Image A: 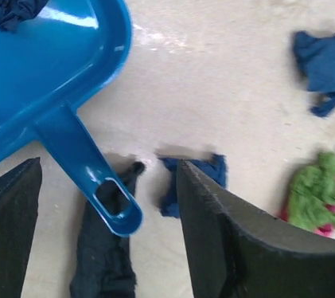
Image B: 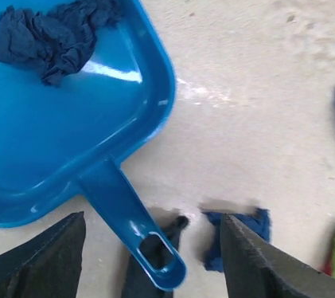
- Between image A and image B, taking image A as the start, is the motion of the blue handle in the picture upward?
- No.
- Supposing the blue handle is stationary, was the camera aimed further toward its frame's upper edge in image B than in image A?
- Yes.
